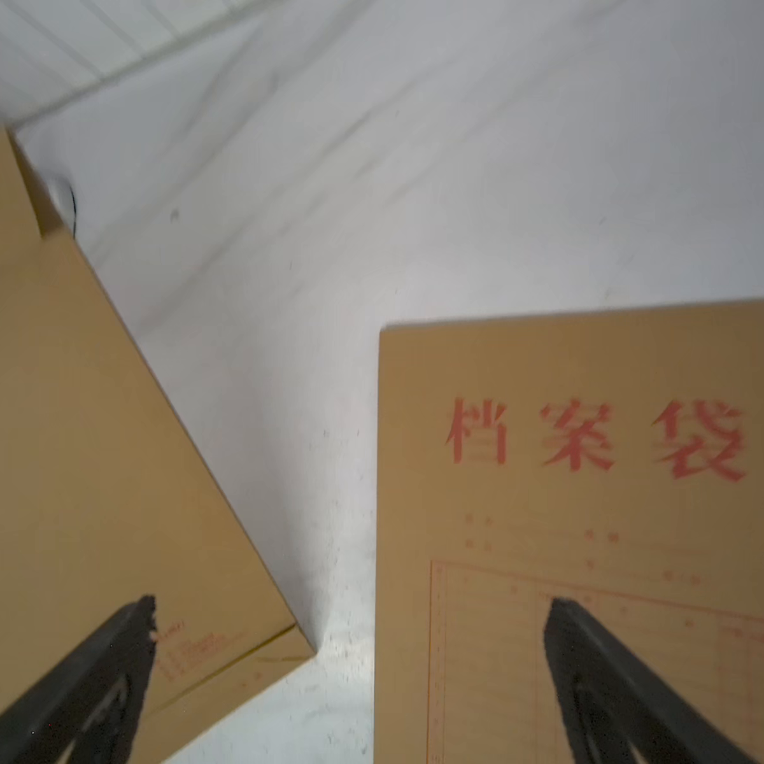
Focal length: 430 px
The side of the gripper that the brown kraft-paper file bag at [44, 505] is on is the left.
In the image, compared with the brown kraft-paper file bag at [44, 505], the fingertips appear lower.
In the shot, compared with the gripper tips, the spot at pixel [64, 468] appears higher.
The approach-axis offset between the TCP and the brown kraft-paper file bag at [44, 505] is 100mm.
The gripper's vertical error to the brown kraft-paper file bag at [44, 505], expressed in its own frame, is 58mm down.
